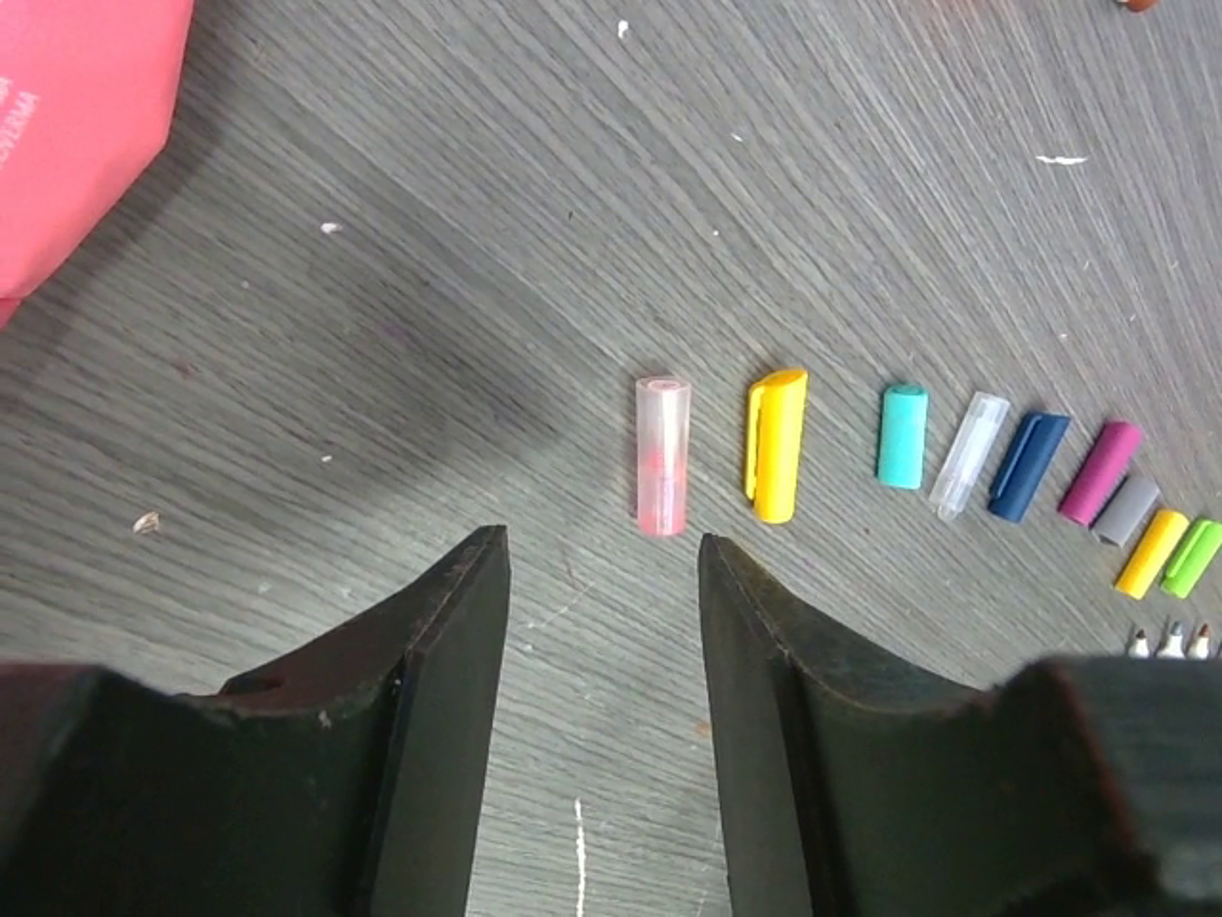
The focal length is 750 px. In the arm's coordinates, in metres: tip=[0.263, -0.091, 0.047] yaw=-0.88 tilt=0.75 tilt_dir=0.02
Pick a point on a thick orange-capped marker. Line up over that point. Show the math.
Thick orange-capped marker: pixel (1169, 526)
Where the gripper would land: (528, 493)
Gap right in the picture ≈ 0.305 m
Gap up in the picture ≈ -0.066 m
Picture right, in the arm's axes = (cos(yaw), sin(yaw)) = (cos(-0.88), sin(-0.88)) = (0.637, -0.771)
Picture up, in the arm's axes = (-sin(yaw), cos(yaw)) = (0.771, 0.637)
Move = gap right · picture right + gap up · picture up = 0.305 · (0.637, -0.771) + (-0.066) · (0.771, 0.637) = (0.143, -0.277) m
Goal = tip + move = (0.263, -0.091) + (0.143, -0.277) = (0.406, -0.368) m
Length of the move = √(0.143² + (-0.277)²) = 0.312 m
Already lined up (within 0.02 m)? 0.312 ≥ 0.02, so no
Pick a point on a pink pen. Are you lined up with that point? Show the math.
Pink pen: pixel (663, 396)
Where the gripper would land: (528, 493)
Gap right in the picture ≈ 0.032 m
Gap up in the picture ≈ 0.022 m
Picture right, in the arm's axes = (cos(yaw), sin(yaw)) = (cos(-0.88), sin(-0.88)) = (0.637, -0.771)
Picture up, in the arm's axes = (-sin(yaw), cos(yaw)) = (0.771, 0.637)
Move = gap right · picture right + gap up · picture up = 0.032 · (0.637, -0.771) + 0.022 · (0.771, 0.637) = (0.037, -0.011) m
Goal = tip + move = (0.263, -0.091) + (0.037, -0.011) = (0.300, -0.102) m
Length of the move = √(0.037² + (-0.011)²) = 0.039 m
Lined up (within 0.02 m)? 0.039 ≥ 0.02, so no
